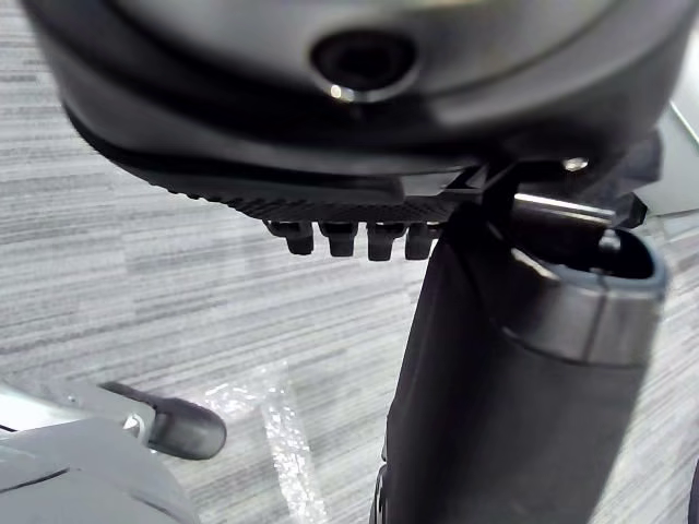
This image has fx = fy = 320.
(1) What's the z-distance of the surface at (105,211) from the camera (inches)? Reply in plain English.
Solution: Around 20.7in.
(2) What's the z-distance of the surface at (360,384) from the camera (inches)? Reply in plain English.
Solution: Around 24.9in.
(3) What's the z-distance of the surface at (164,274) from the camera (inches)? Reply in plain English.
Solution: Around 21.3in.
(4) What's the z-distance of the surface at (227,424) from the camera (inches)? Reply in plain English.
Solution: Around 21.3in.
(5) What's the z-distance of the surface at (383,377) from the camera (inches)? Reply in plain English.
Solution: Around 25.7in.
(6) What's the z-distance of the surface at (594,95) from the camera (inches)? Reply in plain English.
Solution: Around 1.6in.
(7) Along the viewing direction, how far away is the surface at (156,235) (inches)? Reply in plain English.
Solution: Somewhere near 21.5in.
(8) I want to know how far the surface at (105,211) is from the surface at (360,384). Give it in inches. Reply in plain English.
Solution: Approximately 20.9in.
